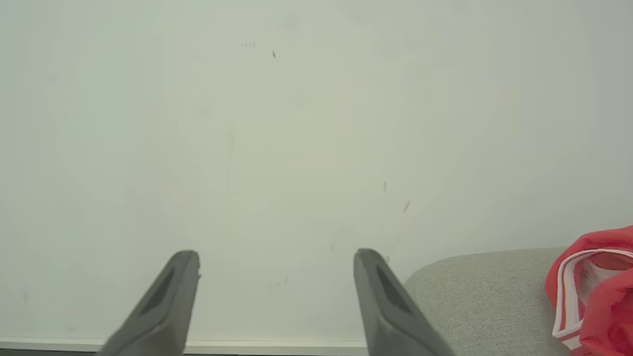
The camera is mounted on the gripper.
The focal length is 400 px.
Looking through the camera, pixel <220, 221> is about 665 mm away.
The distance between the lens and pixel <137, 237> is 693 mm.
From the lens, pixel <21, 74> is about 628 mm away.
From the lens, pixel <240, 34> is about 583 mm away.
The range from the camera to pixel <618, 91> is 547 mm.
